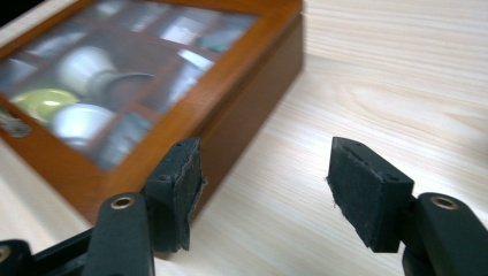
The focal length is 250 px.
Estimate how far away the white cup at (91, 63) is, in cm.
22.4
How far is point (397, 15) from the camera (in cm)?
25.0
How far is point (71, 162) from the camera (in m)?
0.134
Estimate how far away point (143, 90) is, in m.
0.176
